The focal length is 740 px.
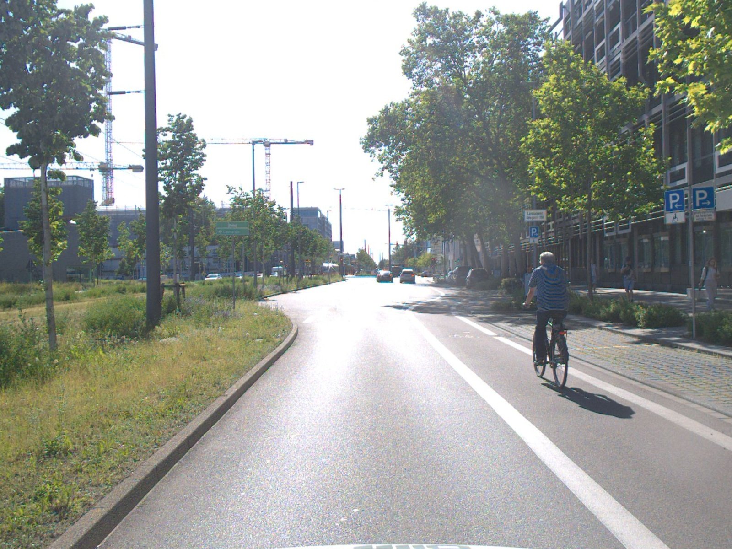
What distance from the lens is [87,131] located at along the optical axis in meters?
10.5

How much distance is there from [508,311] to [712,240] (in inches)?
438

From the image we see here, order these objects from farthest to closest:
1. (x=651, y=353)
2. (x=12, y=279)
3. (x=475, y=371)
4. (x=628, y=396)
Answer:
(x=12, y=279)
(x=651, y=353)
(x=475, y=371)
(x=628, y=396)

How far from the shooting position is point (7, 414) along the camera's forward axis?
25.1 ft

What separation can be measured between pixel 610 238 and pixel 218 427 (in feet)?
137

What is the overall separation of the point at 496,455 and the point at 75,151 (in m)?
7.63

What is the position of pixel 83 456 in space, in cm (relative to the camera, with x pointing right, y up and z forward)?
(-225, -138, 592)

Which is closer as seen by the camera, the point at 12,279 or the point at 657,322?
the point at 657,322

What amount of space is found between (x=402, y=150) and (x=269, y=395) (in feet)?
119

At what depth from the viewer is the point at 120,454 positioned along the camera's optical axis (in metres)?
5.85

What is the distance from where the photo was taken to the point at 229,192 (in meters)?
39.7

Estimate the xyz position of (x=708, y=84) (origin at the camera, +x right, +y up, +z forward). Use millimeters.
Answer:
(6121, 3227, 13124)

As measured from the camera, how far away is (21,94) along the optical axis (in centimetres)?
1026

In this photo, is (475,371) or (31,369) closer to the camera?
(31,369)

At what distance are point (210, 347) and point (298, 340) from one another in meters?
4.32

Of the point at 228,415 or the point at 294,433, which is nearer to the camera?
the point at 294,433

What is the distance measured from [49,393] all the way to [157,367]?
1.48m

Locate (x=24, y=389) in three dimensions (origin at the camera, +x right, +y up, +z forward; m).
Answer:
(-4.05, -1.29, 8.78)

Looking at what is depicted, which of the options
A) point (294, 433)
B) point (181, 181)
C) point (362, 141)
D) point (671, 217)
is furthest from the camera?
point (362, 141)

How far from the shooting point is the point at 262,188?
154 ft

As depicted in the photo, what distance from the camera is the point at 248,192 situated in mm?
40008

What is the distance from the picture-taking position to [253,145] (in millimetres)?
43286

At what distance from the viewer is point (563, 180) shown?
83.6 ft
